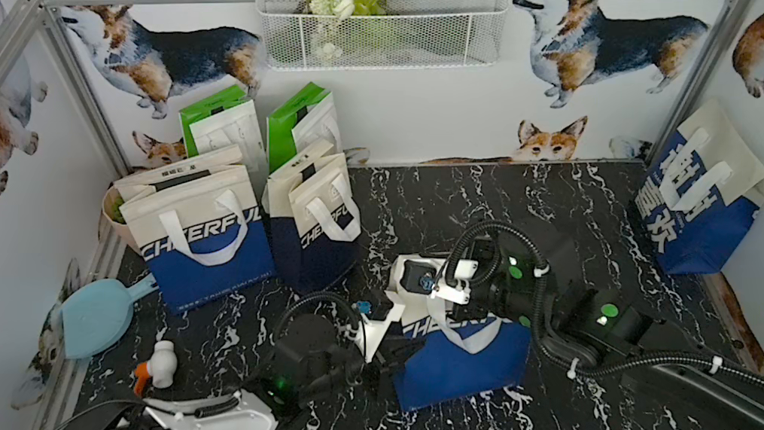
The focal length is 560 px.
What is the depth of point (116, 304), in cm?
101.8
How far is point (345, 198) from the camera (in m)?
0.886
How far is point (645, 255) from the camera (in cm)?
109.0
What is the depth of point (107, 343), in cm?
95.6
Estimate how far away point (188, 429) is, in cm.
50.6
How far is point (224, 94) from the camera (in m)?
0.973
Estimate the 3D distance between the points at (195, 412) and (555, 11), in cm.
88.4
